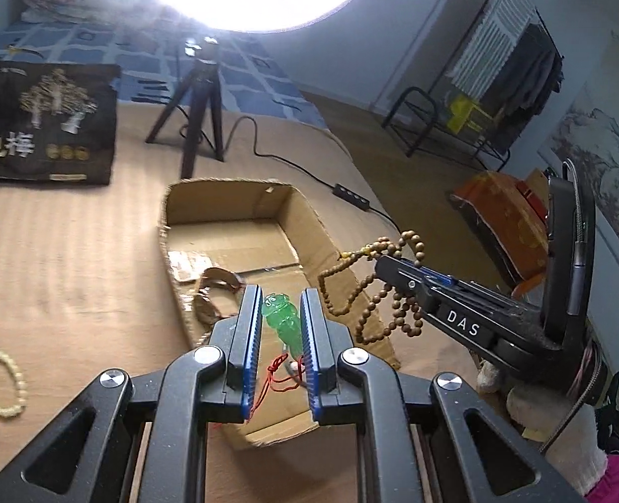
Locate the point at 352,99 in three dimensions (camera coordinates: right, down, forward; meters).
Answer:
(0.325, -1.056, 1.990)

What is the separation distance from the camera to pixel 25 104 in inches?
7.83

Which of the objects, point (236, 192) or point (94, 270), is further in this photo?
point (236, 192)

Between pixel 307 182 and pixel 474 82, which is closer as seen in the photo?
pixel 307 182

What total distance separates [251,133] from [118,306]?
15.94 inches

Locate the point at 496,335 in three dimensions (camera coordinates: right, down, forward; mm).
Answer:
(89, 42, 124)

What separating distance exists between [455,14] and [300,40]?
124.3 cm

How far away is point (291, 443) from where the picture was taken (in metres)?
0.250

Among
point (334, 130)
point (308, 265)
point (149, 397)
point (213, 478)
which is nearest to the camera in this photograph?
point (149, 397)

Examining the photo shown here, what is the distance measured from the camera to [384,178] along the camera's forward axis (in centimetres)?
146.4

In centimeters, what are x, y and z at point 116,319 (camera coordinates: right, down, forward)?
(-17.4, 6.7, 24.1)

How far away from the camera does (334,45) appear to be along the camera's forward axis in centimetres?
157.8

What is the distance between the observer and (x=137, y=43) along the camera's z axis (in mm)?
623

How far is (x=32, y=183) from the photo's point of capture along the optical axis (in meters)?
0.258

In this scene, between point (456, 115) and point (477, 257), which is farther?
point (456, 115)

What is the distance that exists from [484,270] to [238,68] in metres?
1.416

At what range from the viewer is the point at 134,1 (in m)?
0.623

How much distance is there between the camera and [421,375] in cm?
37.1

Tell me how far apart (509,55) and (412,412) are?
8.097 feet

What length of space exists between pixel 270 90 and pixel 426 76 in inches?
72.88

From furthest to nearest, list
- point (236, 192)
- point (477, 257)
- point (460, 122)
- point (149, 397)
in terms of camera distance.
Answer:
point (460, 122) > point (477, 257) > point (236, 192) > point (149, 397)

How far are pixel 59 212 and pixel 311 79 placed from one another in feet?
6.023

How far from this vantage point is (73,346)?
20.3 centimetres
